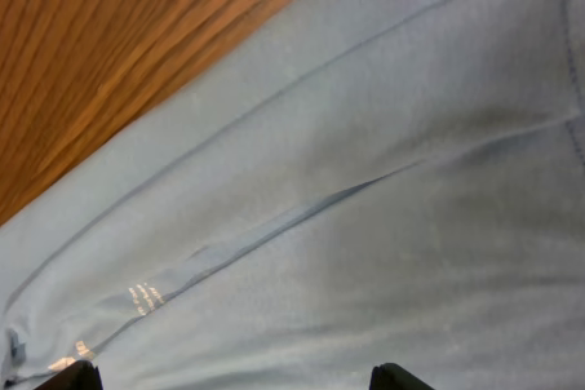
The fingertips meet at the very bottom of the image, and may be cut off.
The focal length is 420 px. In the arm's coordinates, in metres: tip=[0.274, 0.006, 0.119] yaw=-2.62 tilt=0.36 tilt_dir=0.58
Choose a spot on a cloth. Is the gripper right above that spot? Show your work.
Cloth: at (368, 207)
Spot straight below the gripper: (328, 197)
Gap right in the picture: about 0.018 m
Gap up in the picture: about -0.002 m
Picture right, in the arm's axes = (cos(yaw), sin(yaw)) = (cos(-2.62), sin(-2.62)) = (-0.867, -0.498)
Picture up, in the arm's axes = (-sin(yaw), cos(yaw)) = (0.498, -0.867)
Move = gap right * picture right + gap up * picture up = 0.018 * (-0.867, -0.498) + (-0.002) * (0.498, -0.867) = (-0.017, -0.007) m
Goal = tip + move = (0.274, 0.006) + (-0.017, -0.007) = (0.257, -0.001) m
Length of the move = sqrt((-0.017)^2 + (-0.007)^2) = 0.018 m
Lined up (within 0.02 m)? 0.018 < 0.02, so yes
